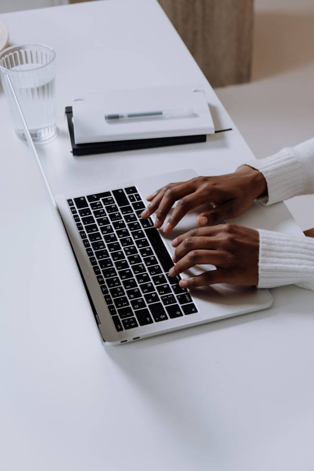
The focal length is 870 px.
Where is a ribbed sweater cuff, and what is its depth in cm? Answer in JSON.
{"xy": [281, 175], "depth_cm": 137.1}
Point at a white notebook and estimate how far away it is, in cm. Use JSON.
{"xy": [150, 111], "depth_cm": 147.1}
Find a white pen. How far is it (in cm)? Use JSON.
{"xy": [151, 115], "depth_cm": 146.9}
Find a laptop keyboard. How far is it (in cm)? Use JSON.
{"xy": [129, 260], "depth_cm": 124.6}
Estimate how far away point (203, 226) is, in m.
1.294
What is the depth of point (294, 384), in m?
1.117
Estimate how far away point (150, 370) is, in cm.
112.8
